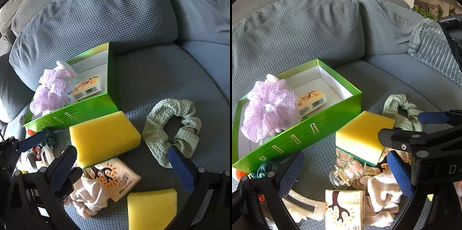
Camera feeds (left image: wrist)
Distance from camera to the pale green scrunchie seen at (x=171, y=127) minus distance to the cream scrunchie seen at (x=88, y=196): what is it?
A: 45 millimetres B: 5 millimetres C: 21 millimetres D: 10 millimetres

A

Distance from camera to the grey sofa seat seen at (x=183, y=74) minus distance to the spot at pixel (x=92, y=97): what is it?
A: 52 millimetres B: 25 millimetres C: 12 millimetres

A

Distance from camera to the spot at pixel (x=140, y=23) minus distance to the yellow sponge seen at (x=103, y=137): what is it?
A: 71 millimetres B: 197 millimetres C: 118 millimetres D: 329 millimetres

A

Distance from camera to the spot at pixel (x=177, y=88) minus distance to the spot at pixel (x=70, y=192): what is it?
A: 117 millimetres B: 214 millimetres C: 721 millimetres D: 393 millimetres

A

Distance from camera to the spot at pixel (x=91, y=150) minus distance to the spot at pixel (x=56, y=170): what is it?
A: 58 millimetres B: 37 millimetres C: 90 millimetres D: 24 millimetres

A

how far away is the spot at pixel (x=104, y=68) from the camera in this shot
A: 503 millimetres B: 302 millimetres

B

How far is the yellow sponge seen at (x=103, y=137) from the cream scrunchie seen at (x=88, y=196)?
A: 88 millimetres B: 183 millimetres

A

